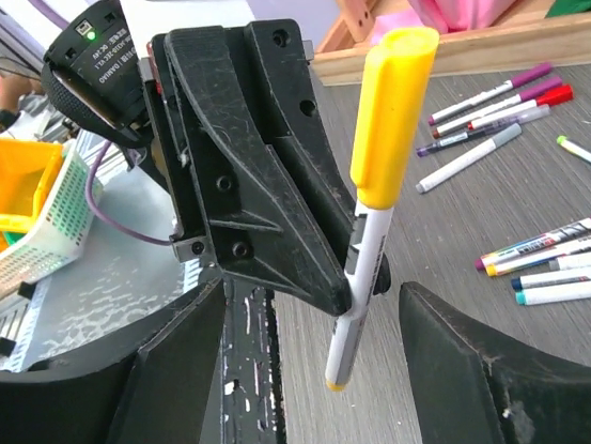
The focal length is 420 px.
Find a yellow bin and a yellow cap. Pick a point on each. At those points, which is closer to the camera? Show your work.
Yellow bin: pixel (19, 169), depth: about 81.0 cm
Yellow cap: pixel (398, 70), depth: about 8.4 cm
Comparison: 8.4 < 81.0
Closer: yellow cap
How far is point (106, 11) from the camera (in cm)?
21.4
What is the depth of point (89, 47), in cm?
21.4
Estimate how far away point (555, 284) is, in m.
0.337
